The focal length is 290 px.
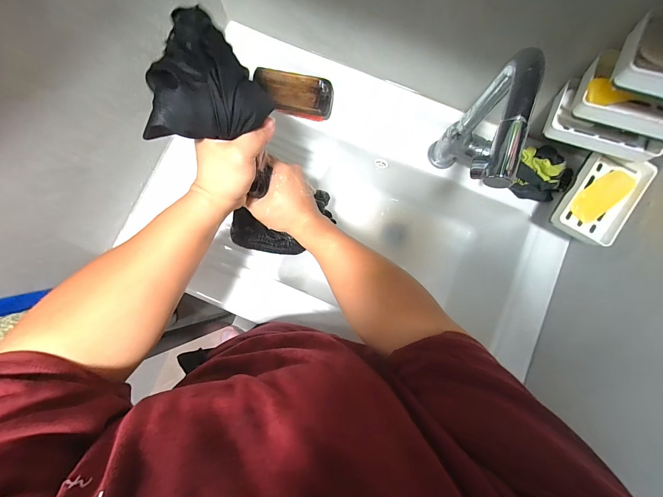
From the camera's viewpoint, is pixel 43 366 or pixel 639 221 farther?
pixel 639 221

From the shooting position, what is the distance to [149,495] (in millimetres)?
146

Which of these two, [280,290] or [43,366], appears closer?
[43,366]

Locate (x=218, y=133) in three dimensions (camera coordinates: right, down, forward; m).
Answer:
(-0.102, -0.103, 0.256)

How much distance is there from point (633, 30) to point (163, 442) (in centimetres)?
52.6

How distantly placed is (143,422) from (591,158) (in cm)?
57.1

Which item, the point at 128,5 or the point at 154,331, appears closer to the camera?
the point at 154,331

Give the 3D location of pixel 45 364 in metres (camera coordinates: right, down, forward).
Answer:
(-0.199, 0.081, 0.200)

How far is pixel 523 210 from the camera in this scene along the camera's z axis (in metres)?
0.498

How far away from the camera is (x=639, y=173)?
388 millimetres

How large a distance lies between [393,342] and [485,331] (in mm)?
277

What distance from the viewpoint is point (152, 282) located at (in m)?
0.248

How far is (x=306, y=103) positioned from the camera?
0.485m

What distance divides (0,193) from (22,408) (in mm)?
256

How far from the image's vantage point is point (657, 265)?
1.094 ft

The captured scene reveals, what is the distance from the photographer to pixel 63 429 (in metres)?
0.174

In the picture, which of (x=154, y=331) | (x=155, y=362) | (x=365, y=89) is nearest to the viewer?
(x=154, y=331)

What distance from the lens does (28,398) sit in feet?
0.589

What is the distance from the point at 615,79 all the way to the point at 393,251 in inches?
16.87

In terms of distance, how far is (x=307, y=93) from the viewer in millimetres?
490

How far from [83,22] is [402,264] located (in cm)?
61.4

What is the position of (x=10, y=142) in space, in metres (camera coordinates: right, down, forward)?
(-0.329, -0.109, 0.294)

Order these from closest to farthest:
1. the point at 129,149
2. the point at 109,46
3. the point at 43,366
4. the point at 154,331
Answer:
the point at 43,366 → the point at 154,331 → the point at 109,46 → the point at 129,149
